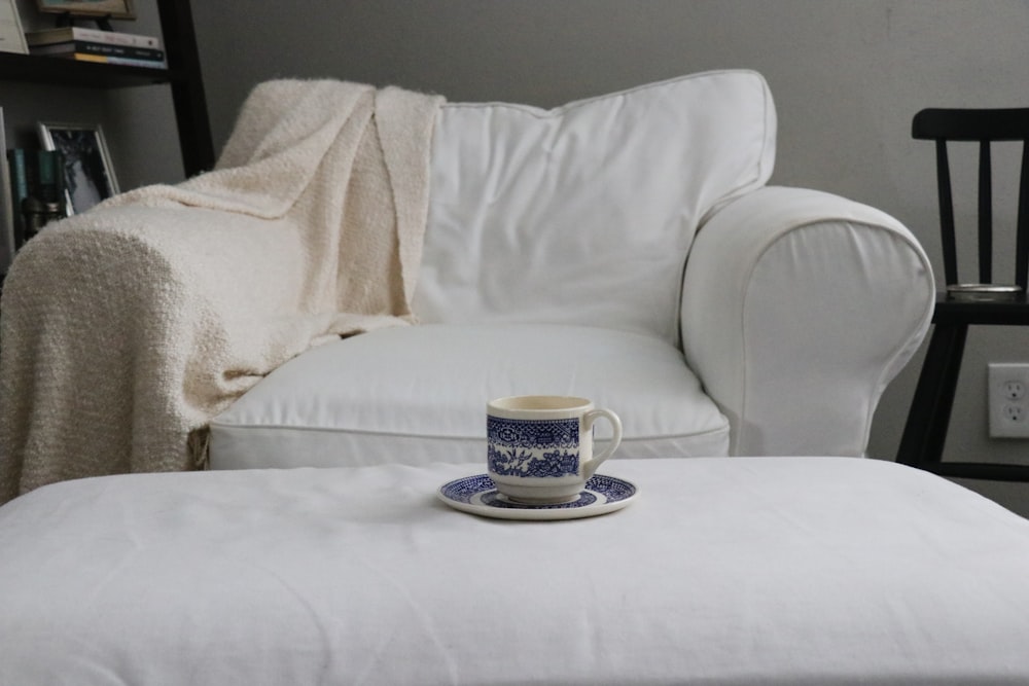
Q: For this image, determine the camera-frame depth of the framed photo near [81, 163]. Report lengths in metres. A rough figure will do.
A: 2.77 m
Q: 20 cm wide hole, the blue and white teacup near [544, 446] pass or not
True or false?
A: true
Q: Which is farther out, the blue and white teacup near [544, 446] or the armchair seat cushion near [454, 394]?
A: the armchair seat cushion
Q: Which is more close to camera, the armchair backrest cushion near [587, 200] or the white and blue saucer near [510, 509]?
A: the white and blue saucer
